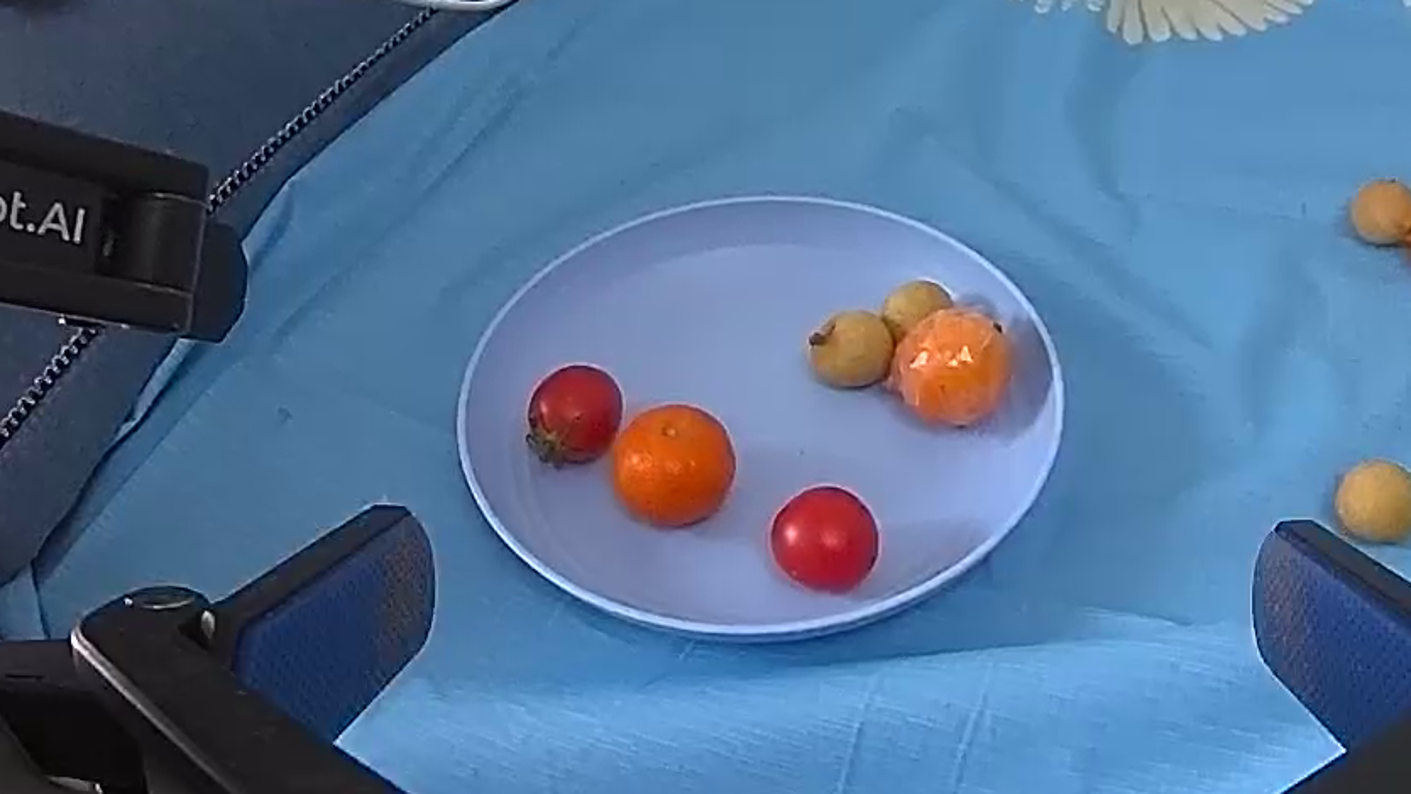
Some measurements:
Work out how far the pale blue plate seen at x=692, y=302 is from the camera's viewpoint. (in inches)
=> Estimated at 17.8 in.
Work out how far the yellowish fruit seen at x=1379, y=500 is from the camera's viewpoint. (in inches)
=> Estimated at 14.1 in.
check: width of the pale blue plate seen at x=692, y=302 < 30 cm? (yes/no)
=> Yes
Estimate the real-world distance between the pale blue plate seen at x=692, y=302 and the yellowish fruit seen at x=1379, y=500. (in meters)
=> The distance is about 0.244 m.
